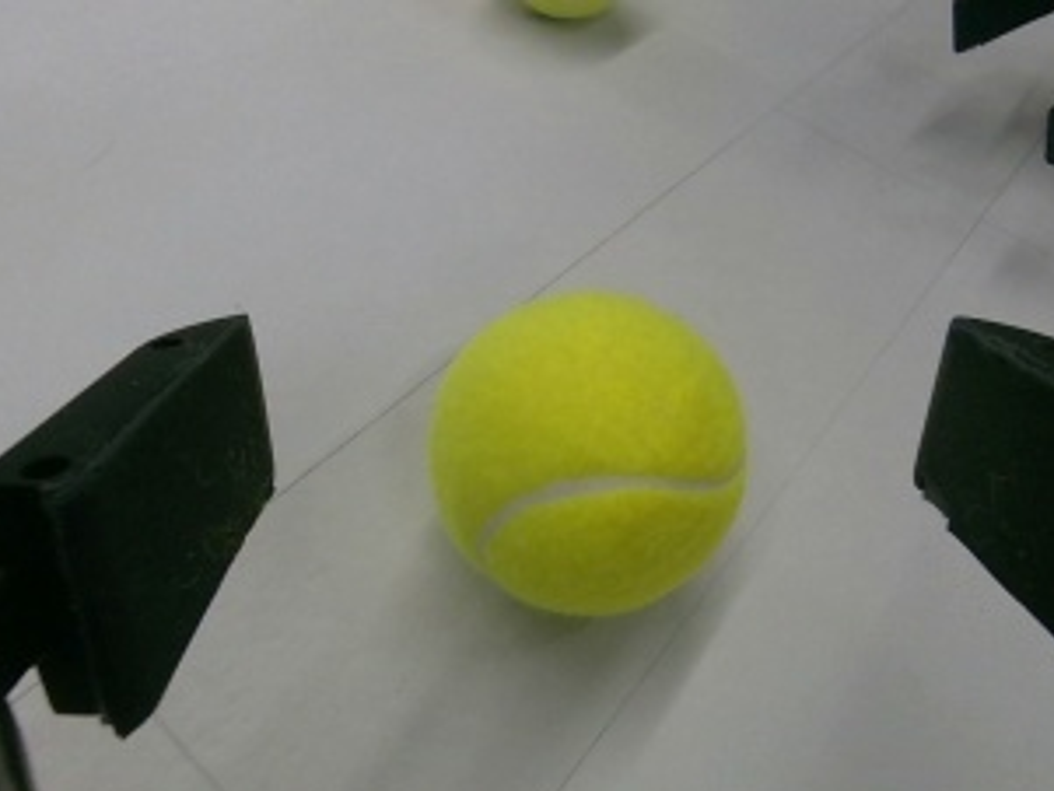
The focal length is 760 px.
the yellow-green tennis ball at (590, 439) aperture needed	6.0 cm
